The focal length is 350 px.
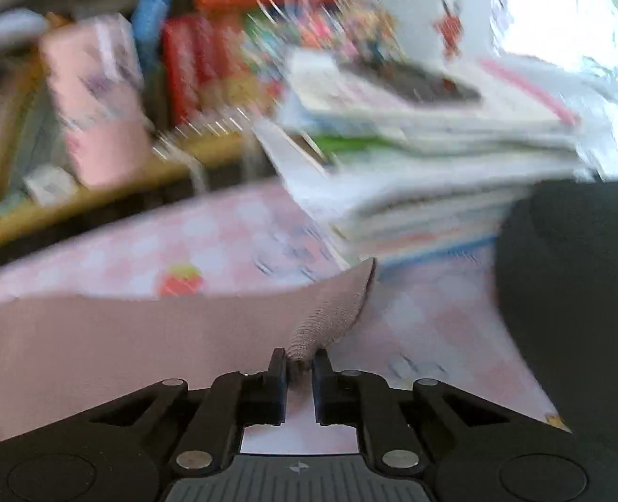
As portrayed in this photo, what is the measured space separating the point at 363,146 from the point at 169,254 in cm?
17.9

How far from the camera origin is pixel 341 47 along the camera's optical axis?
0.345m

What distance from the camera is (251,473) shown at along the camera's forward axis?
0.166 feet

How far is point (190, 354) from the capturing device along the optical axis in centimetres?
20.1

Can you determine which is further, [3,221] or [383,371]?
[3,221]

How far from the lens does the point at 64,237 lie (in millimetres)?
321

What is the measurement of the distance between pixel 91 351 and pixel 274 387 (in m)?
0.182

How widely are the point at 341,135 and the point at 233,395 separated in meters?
0.175

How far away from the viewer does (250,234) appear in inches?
11.56

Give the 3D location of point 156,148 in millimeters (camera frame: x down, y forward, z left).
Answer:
(-111, 336, 159)

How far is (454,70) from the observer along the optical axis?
11.68 inches

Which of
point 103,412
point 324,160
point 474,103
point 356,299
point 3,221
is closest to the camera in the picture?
point 103,412

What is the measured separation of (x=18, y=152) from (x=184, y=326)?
31.5 centimetres

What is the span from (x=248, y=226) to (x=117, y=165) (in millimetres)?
146

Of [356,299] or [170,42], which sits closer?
[356,299]

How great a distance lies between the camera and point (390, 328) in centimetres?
21.1

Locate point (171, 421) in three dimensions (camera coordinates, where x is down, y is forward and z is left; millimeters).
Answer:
(39, 69, 31)

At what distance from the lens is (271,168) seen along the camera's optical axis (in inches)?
14.60

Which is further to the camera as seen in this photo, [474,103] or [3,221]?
[3,221]

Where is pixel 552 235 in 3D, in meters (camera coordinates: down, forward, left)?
(-0.013, 0.198, -0.166)

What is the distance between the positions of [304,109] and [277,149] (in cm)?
3.7

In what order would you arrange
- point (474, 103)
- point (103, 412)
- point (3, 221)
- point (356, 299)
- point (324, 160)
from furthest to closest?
point (3, 221) > point (474, 103) > point (324, 160) > point (356, 299) > point (103, 412)

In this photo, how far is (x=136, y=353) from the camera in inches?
7.92
